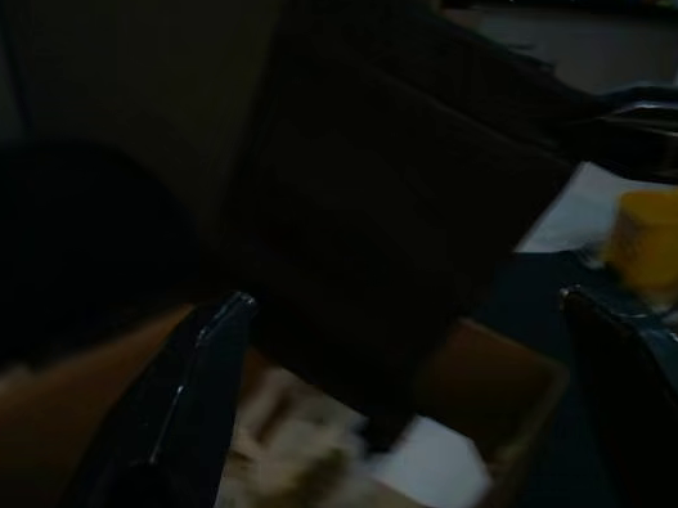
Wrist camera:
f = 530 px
<question>Tell me the distance from the viewpoint to the slab at x=389, y=202.</question>
<answer>0.255 meters</answer>
<question>If I'm looking through this camera, how far away is pixel x=420, y=160?</question>
<answer>0.234 meters</answer>
<question>If I'm looking through this camera, how far away is pixel x=640, y=88?</question>
<answer>0.179 meters</answer>
<question>How far into the scene is pixel x=592, y=138, counting from the camera?</question>
<answer>0.186 meters</answer>
<question>Of pixel x=339, y=95 and pixel x=481, y=472, which has the smaller depth?</question>
<answer>pixel x=339, y=95</answer>
<question>what depth is pixel x=463, y=208 at</question>
<answer>0.238 meters</answer>
<question>Tell me the distance from the camera to pixel x=474, y=198.</question>
<answer>0.232 meters</answer>
